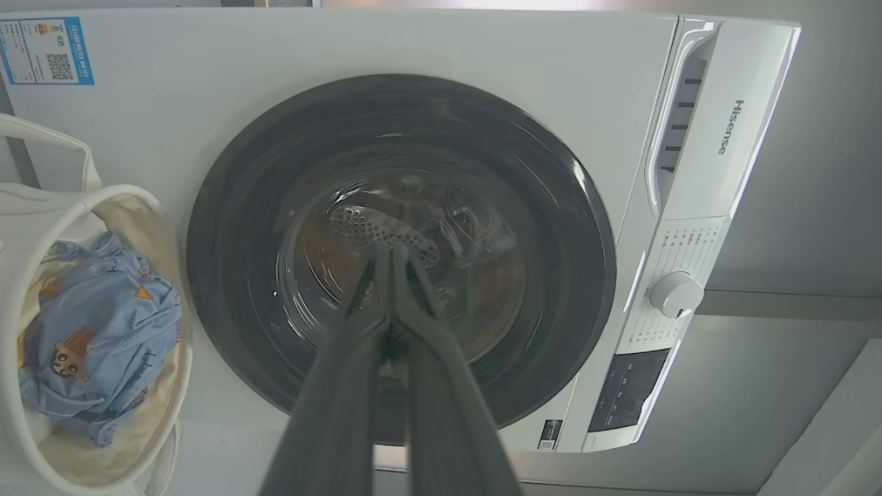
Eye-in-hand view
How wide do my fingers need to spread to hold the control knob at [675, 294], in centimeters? Around 5.3 centimeters.
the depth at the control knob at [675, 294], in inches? Around 18.7 inches.
